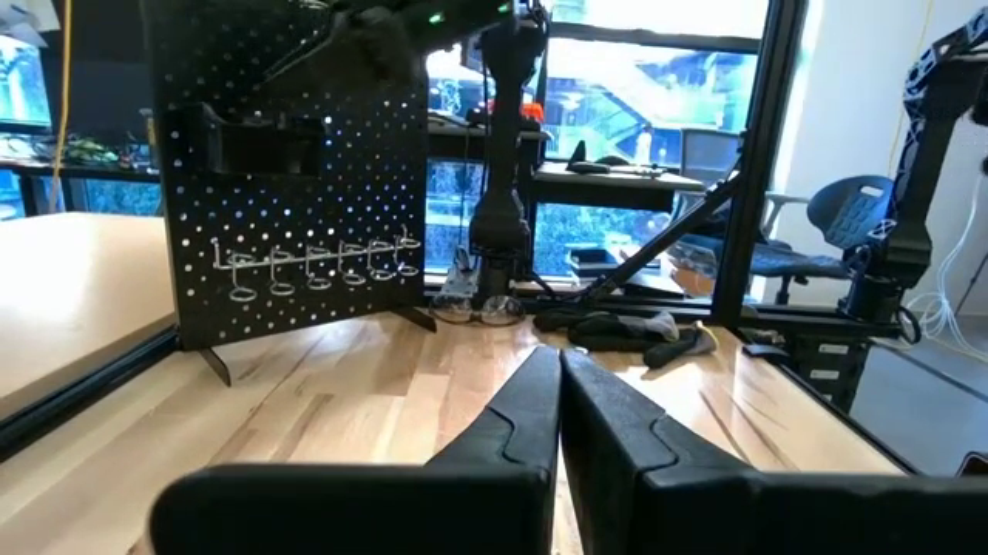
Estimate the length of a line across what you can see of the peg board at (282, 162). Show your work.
Physical size ≈ 28.7 cm
Edges: (162, 175), (426, 147)
Size in the image = √((426 − 162)² + (175 − 147)²) = 265 px
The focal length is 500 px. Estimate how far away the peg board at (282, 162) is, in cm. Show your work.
Depth = focal length × physical size / size in the image = 500 × 28.7 / 265 = 54.2 cm
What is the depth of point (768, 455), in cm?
44.3
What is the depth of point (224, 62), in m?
0.471
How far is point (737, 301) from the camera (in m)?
0.768
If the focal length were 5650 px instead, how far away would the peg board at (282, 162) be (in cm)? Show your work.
Depth = focal length × physical size / size in the image = 5650 × 28.7 / 265 = 611.9 cm
